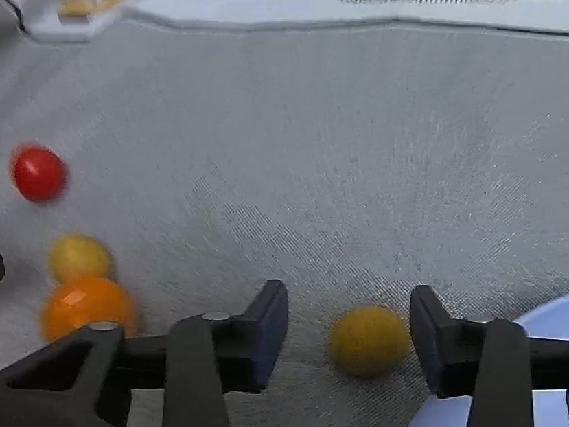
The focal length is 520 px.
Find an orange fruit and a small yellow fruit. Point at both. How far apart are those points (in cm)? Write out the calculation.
Orange fruit: pixel (88, 298), depth ≈ 18.1 cm
Small yellow fruit: pixel (367, 344), depth ≈ 18.2 cm
Difference across the image ≈ 11.1 cm
Depth difference = 18.2 − 18.1 = 0.1 cm
Distance = √(difference across the image² + depth difference²) = √(11.1² + 0.1²) = 11.1 cm
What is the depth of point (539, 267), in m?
0.212
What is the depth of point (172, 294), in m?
0.215
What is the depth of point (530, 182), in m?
0.238
